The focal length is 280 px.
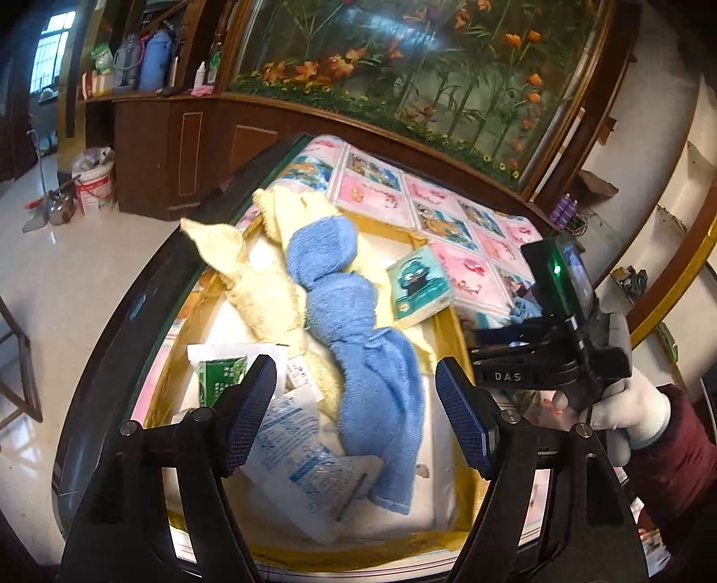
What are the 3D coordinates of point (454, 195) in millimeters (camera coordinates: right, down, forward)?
(269, -266, 687)

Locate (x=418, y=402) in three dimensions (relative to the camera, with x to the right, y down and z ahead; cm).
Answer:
(4.7, 8.1, 19.0)

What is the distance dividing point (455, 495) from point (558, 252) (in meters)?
0.166

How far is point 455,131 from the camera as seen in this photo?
1.227 m

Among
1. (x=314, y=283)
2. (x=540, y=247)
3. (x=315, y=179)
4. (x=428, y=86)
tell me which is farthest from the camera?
(x=428, y=86)

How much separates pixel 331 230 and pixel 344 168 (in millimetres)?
343

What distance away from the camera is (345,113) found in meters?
1.142

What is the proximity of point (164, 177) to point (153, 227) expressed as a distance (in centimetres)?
29.4

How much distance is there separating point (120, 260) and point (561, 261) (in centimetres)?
155.7

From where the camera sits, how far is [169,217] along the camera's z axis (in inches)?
50.12

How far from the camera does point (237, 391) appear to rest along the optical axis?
8.7 centimetres

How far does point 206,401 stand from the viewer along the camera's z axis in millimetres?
135

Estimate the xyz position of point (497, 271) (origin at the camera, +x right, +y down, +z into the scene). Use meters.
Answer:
(0.255, -0.039, 0.451)

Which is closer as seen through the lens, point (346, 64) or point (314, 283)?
point (314, 283)

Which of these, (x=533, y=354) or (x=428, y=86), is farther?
(x=428, y=86)

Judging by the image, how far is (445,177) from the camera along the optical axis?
1.319 meters

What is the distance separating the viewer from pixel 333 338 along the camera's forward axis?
189 mm

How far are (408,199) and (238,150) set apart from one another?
1115 millimetres

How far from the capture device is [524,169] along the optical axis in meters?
1.308

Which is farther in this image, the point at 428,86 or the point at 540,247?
the point at 428,86

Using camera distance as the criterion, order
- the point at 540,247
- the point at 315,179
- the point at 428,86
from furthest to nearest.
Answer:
the point at 428,86 > the point at 315,179 > the point at 540,247

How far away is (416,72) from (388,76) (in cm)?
14.1

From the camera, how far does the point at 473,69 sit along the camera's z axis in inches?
37.92
